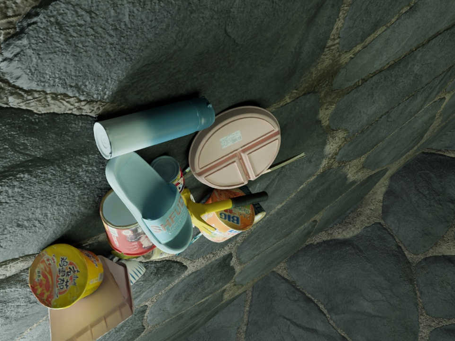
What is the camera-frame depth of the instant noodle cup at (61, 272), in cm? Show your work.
Opposite edges: (28, 276), (103, 276)
True size parallel to the image plane: about 17.0 cm
Apparent size = 103 - 28 = 75 px
Focal length: about 430 px
Distance = focal length * true size / apparent size = 430 * 17.0 / 75 = 97.5 cm
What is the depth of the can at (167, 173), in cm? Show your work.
Opposite edges: (155, 158), (183, 188)
True size parallel to the image plane: about 8.9 cm
Apparent size = sqrt((183 - 155)^2 + (188 - 158)^2) = 41 px
Distance = focal length * true size / apparent size = 430 * 8.9 / 41 = 93.3 cm
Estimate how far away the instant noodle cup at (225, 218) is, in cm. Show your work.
Opposite edges: (220, 189), (220, 242)
True size parallel to the image plane: about 15.4 cm
Apparent size = 242 - 189 = 53 px
Distance = focal length * true size / apparent size = 430 * 15.4 / 53 = 124.9 cm
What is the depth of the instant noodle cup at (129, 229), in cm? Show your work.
Opposite edges: (102, 197), (143, 254)
True size parallel to the image plane: about 15.1 cm
Apparent size = sqrt((143 - 102)^2 + (254 - 197)^2) = 70 px
Distance = focal length * true size / apparent size = 430 * 15.1 / 70 = 92.8 cm
